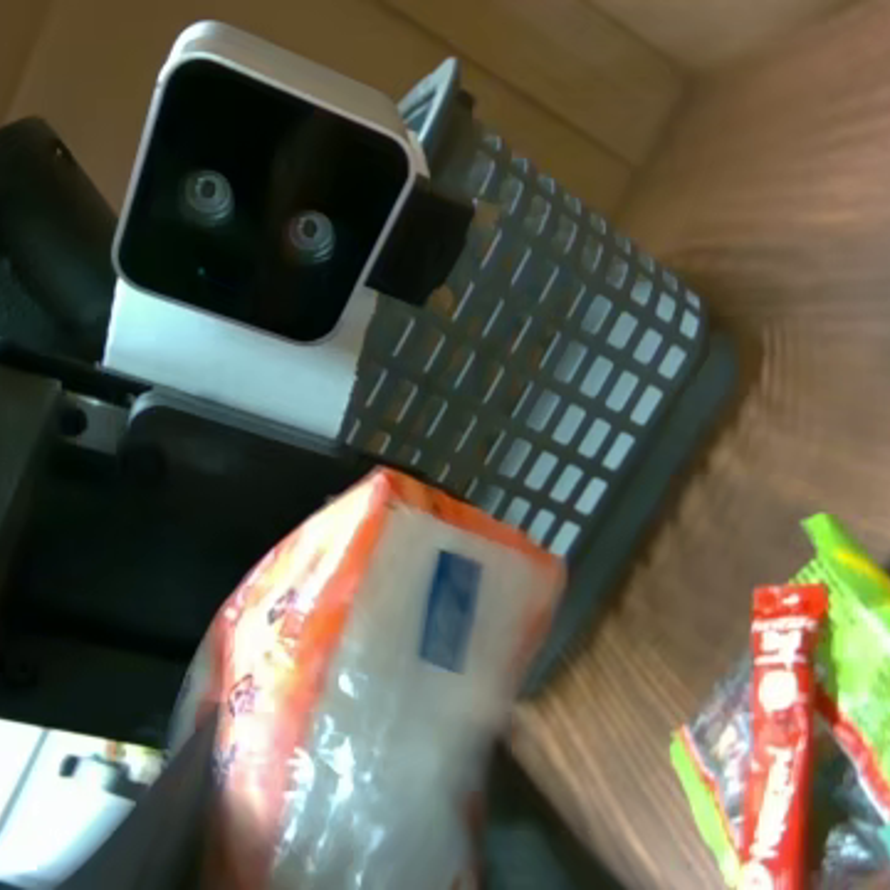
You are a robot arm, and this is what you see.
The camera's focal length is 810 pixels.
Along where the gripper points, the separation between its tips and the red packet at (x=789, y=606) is 0.243 meters.
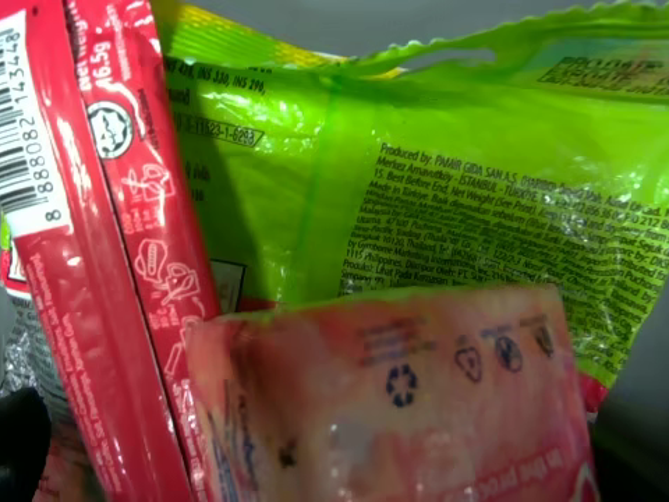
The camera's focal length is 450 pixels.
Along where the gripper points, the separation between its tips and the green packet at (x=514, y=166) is 0.020 meters.
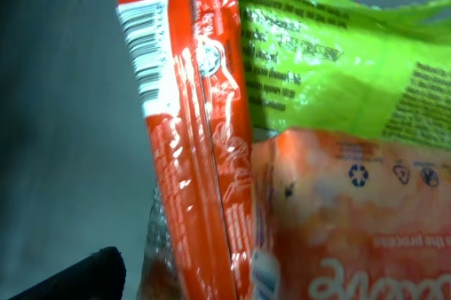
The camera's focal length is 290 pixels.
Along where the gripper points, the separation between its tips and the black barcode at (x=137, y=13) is 0.014 meters.
